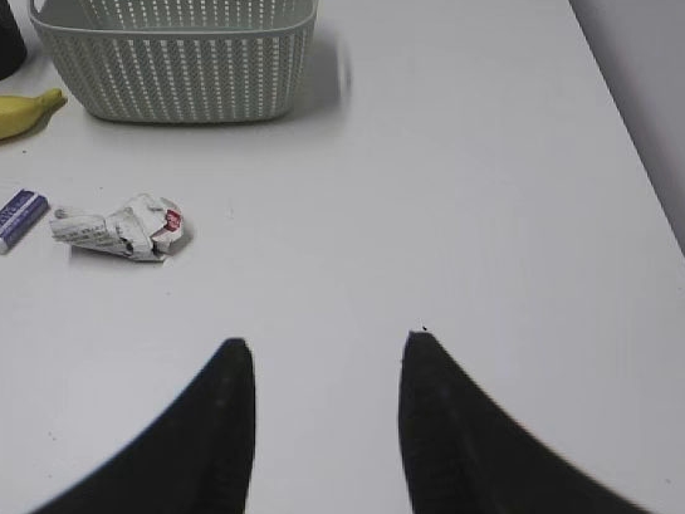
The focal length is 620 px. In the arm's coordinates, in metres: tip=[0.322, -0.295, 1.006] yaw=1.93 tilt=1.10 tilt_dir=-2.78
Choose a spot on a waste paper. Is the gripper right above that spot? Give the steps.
Waste paper: at (122, 228)
Where the gripper would land: below the image
Gap right in the image ~ -0.131 m
Gap up in the image ~ 0.214 m
Image right, in the arm's axes = (cos(yaw), sin(yaw)) = (cos(1.93), sin(1.93)) = (-0.352, 0.936)
Image up, in the arm's axes = (-sin(yaw), cos(yaw)) = (-0.936, -0.352)
Move = gap right * image right + gap up * image up = -0.131 * (-0.352, 0.936) + 0.214 * (-0.936, -0.352) = (-0.154, -0.198) m
New position = tip + move = (0.322, -0.295) + (-0.154, -0.198) = (0.168, -0.493) m
Length of the move = sqrt((-0.154)**2 + (-0.198)**2) = 0.251 m
Lined up (within 0.02 m)? 0.251 >= 0.02, so no
